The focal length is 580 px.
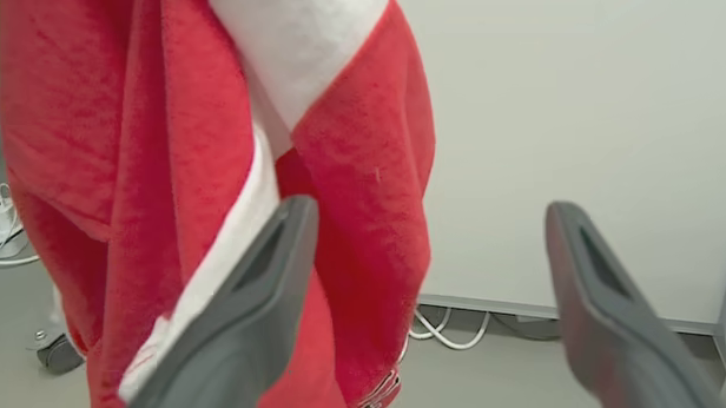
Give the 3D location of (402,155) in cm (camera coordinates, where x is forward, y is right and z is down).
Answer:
(15.0, 1.0, -1.3)

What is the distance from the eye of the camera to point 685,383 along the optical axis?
0.065 meters

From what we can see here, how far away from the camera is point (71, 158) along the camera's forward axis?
6.09 inches

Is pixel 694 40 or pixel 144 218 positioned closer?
pixel 144 218

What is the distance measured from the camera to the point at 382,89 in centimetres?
14.2

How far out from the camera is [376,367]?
0.177 meters

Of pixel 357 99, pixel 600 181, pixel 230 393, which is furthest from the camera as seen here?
pixel 600 181

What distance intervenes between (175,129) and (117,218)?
0.102ft

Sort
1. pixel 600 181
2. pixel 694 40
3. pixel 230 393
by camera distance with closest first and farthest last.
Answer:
pixel 230 393 → pixel 694 40 → pixel 600 181

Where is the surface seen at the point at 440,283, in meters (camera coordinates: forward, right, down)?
(0.852, 0.116, 0.118)

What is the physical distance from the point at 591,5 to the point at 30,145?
60.5cm

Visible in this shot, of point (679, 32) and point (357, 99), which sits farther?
point (679, 32)

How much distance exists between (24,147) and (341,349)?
0.101 m

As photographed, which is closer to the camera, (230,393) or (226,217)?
(230,393)

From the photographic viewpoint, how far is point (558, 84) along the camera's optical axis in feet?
2.178

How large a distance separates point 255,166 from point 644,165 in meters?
0.651

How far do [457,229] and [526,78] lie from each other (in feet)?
0.777

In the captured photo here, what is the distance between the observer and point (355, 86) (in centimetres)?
13.9

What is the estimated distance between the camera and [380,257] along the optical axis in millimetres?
158

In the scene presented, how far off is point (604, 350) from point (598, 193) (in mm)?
694

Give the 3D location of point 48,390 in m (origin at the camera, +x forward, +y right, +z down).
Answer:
(0.883, -0.449, 0.268)

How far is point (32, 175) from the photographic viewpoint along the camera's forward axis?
15.7 cm

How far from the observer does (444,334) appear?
90.5 cm
